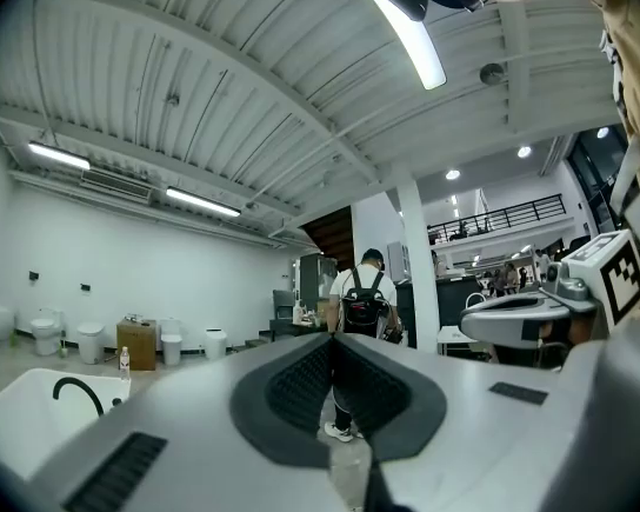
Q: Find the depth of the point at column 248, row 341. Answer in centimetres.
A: About 363.5 centimetres
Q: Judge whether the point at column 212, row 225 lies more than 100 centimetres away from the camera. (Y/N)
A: Y
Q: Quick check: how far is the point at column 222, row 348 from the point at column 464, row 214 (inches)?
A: About 376.0 inches
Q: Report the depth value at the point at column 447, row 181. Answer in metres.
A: About 5.350 metres
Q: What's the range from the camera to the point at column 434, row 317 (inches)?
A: About 61.8 inches
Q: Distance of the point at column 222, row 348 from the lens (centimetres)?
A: About 284.6 centimetres
